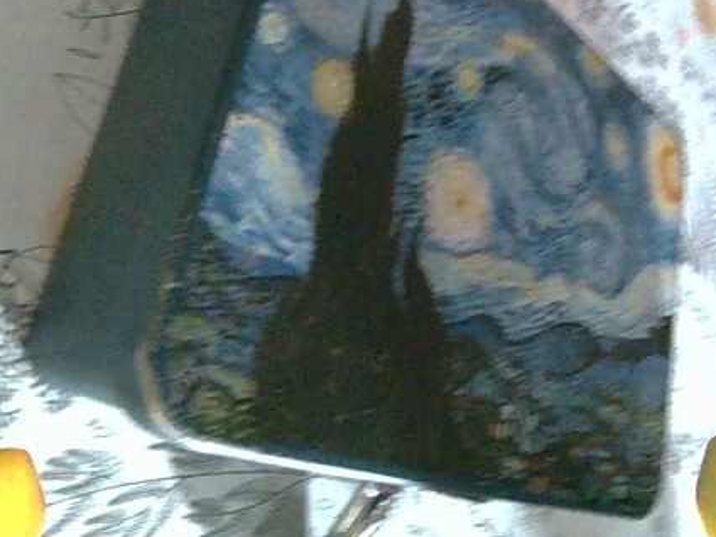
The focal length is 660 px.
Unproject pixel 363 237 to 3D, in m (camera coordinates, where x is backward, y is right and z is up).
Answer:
(-0.130, 0.001, 0.006)

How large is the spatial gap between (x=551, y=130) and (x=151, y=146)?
0.335ft

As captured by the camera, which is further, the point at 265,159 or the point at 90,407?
the point at 90,407

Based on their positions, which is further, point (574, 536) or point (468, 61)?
point (574, 536)

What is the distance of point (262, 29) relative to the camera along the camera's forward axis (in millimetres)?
115

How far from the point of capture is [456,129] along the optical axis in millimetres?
148

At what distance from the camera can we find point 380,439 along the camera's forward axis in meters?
0.130

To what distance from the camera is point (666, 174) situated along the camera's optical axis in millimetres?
217

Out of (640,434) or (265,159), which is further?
(640,434)

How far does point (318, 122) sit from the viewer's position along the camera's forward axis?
0.123 m

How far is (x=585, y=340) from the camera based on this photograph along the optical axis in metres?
0.178

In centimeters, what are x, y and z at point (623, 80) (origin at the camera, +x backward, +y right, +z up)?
(-20.0, 8.2, 5.8)

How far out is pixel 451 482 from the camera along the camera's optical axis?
0.142 meters

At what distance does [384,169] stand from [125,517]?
111 mm

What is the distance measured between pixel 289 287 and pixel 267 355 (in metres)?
0.013

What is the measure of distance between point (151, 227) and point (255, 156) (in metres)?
0.023

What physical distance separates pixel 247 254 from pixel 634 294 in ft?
0.434

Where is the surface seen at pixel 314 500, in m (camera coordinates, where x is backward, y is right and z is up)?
(-0.209, -0.014, -0.072)

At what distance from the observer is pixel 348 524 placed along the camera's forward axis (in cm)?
19.3

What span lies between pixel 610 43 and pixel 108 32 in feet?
0.932

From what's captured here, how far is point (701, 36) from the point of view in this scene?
445 mm

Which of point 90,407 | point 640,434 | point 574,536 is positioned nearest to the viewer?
point 90,407

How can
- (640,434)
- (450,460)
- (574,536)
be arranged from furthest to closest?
1. (574,536)
2. (640,434)
3. (450,460)
